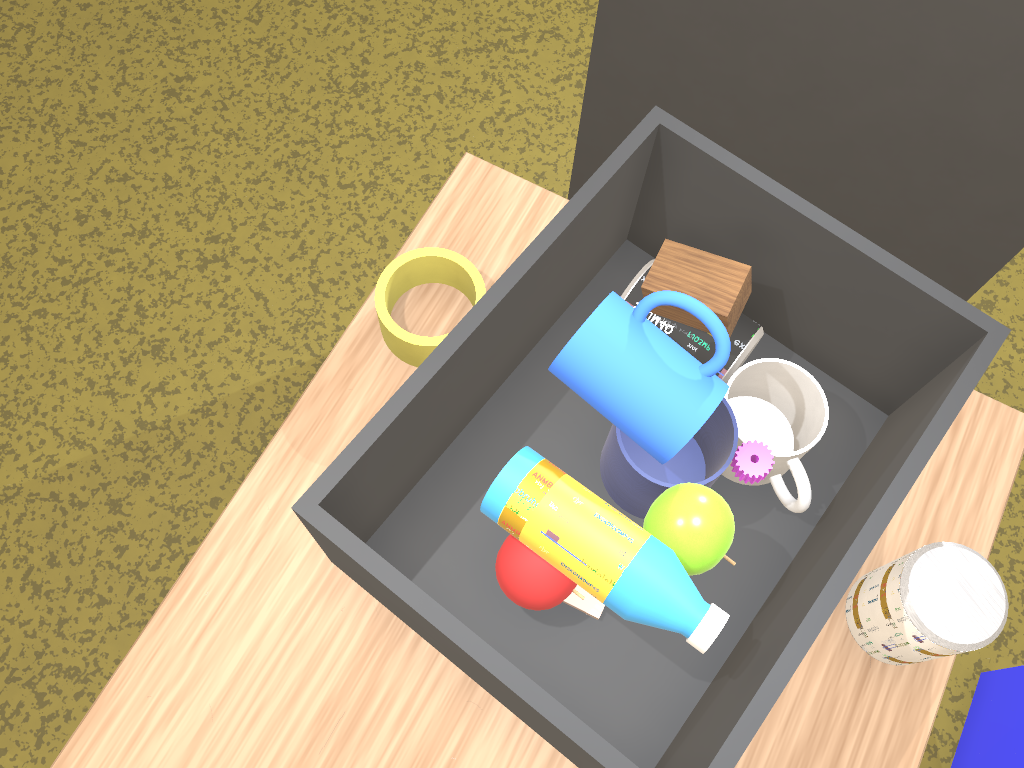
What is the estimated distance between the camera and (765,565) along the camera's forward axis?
29.02 inches

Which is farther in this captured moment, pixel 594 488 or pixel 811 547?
pixel 594 488

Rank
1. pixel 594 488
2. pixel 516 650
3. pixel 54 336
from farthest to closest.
pixel 54 336 → pixel 594 488 → pixel 516 650

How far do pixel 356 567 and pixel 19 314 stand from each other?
1286 millimetres

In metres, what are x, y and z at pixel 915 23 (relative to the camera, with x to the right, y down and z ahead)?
(0.407, -0.364, 0.929)

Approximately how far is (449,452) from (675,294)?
249mm

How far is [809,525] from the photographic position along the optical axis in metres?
0.751

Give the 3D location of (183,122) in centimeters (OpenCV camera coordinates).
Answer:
(-63.2, -50.3, 177.0)

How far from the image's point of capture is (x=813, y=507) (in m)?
0.757

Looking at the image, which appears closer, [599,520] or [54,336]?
[599,520]

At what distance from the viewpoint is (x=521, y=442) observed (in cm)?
76.9

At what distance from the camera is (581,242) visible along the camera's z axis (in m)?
0.717

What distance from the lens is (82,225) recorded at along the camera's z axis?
167.8cm

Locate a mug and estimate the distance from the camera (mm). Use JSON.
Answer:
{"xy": [645, 372], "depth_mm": 615}

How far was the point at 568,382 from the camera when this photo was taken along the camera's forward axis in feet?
2.105

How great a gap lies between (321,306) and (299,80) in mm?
504

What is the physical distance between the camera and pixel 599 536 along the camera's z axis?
587 mm

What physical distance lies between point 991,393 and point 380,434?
1375mm
